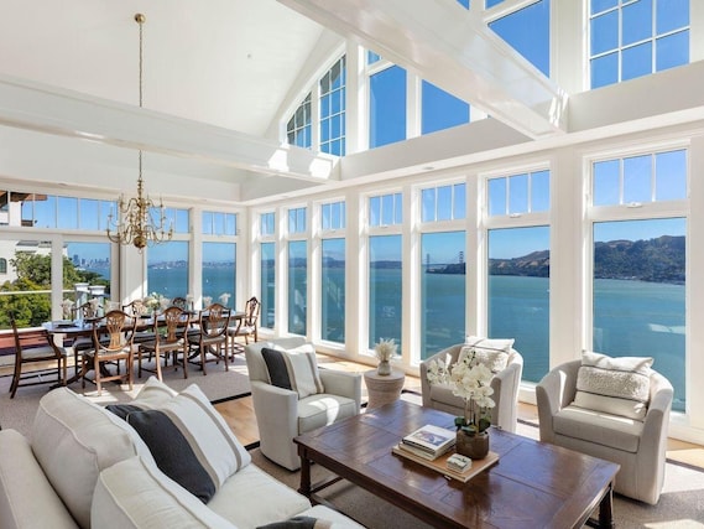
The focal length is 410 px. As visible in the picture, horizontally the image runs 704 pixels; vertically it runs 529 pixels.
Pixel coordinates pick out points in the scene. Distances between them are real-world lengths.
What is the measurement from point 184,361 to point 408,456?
14.3ft

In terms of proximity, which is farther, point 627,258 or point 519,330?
point 519,330

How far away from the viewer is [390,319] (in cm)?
655

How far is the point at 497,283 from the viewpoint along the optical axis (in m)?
5.24

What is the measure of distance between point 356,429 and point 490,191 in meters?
3.62

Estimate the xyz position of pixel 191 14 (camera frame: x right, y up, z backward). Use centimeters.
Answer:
(-217, 337, -559)

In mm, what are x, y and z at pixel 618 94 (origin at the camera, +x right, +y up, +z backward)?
(2400, 1530, -3715)

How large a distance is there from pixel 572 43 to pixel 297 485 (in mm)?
4846

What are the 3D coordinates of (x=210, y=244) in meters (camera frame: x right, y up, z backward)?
(-3.00, 0.42, -8.82)

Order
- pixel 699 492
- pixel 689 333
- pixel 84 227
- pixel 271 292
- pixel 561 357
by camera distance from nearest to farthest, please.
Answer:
1. pixel 699 492
2. pixel 689 333
3. pixel 561 357
4. pixel 84 227
5. pixel 271 292

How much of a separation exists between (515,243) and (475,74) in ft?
9.28

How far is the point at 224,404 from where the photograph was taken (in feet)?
15.4

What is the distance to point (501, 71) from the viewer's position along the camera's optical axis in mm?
2895

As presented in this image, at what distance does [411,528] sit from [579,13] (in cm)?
491

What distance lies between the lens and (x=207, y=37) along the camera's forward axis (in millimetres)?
6074

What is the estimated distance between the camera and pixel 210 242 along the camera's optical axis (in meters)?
8.80

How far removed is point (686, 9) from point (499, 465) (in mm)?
4242

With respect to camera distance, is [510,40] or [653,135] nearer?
[653,135]

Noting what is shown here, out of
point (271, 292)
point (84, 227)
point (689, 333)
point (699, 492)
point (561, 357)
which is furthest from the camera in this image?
point (271, 292)

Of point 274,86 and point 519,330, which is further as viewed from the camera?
point 274,86

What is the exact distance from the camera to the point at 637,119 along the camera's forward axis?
3.62 meters

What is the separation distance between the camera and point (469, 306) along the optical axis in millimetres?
5337

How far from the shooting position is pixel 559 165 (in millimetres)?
4530
